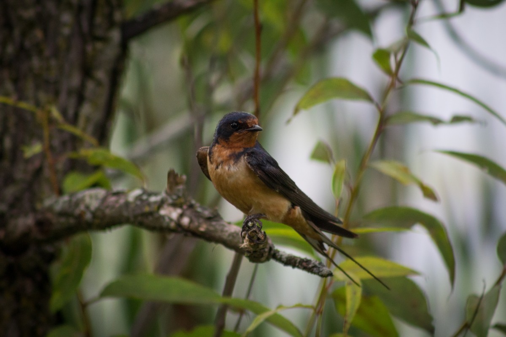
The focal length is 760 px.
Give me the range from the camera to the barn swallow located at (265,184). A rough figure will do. 19 inches
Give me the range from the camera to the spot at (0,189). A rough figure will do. 24 inches
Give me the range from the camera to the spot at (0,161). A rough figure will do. 25 inches
